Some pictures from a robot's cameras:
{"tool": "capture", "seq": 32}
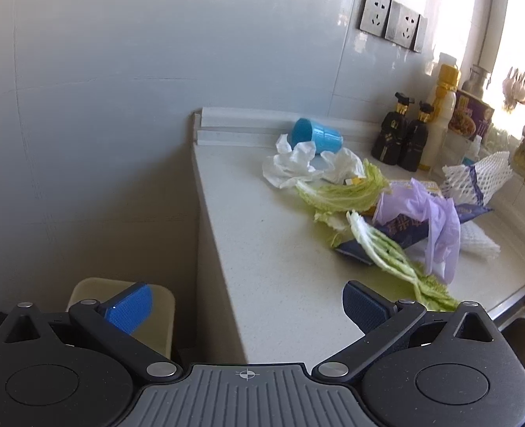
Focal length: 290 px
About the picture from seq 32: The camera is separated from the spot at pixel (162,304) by 52.8 centimetres.
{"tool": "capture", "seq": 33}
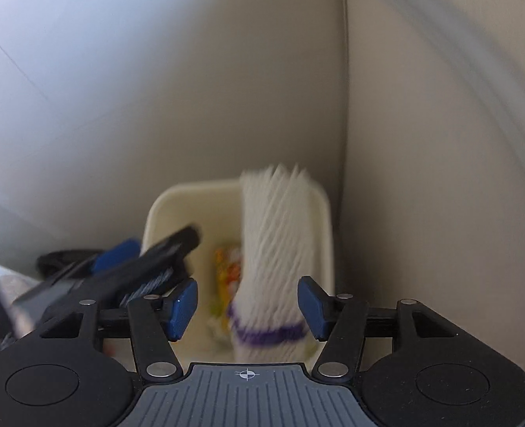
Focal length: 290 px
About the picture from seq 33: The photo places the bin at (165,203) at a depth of 34.8 centimetres.
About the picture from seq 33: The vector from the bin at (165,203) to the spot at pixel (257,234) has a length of 14.1 centimetres.
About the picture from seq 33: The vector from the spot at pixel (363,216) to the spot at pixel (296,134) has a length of 14.8 centimetres.
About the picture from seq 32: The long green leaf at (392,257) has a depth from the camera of 27.9 centimetres.
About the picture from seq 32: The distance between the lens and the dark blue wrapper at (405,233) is 30.4 centimetres.
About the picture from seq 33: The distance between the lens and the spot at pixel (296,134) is 38.6 centimetres.
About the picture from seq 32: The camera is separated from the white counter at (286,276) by 27.1 centimetres.
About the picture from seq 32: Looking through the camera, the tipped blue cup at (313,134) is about 46.5 centimetres away.
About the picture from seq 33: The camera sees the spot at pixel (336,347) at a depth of 6.5 centimetres.
